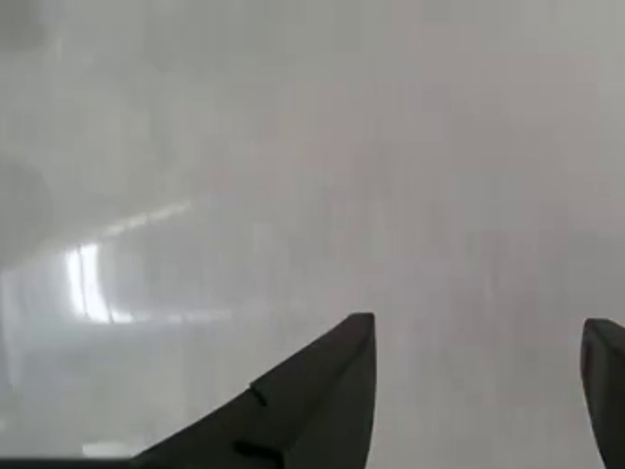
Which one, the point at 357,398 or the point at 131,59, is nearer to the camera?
the point at 357,398

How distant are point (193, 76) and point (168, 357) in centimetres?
9.9

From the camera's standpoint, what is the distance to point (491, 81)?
170 millimetres

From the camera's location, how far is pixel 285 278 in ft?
0.647

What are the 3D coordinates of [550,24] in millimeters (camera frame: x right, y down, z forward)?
(69, -61, 163)

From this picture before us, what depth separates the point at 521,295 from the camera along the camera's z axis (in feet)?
0.527

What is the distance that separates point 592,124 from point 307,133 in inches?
3.53

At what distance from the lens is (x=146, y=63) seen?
0.762 feet

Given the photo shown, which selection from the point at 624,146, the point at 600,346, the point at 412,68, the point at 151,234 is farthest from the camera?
the point at 151,234

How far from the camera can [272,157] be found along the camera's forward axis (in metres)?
0.203

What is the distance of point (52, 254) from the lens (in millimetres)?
246

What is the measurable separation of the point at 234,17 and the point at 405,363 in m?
0.133

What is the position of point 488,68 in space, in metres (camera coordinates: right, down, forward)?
(0.052, -0.049, 0.171)

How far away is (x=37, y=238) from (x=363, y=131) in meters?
0.139

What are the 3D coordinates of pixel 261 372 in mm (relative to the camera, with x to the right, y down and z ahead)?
(-16, 45, 199)

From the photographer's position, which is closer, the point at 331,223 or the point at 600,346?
the point at 600,346

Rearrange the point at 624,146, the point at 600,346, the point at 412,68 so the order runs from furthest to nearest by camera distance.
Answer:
1. the point at 412,68
2. the point at 624,146
3. the point at 600,346

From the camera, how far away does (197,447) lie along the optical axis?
6.4 cm

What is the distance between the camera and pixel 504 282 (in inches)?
6.43

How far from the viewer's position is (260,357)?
0.199 m

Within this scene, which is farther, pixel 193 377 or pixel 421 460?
pixel 193 377

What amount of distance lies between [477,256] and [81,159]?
0.514 ft

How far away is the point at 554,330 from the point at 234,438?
4.64 inches
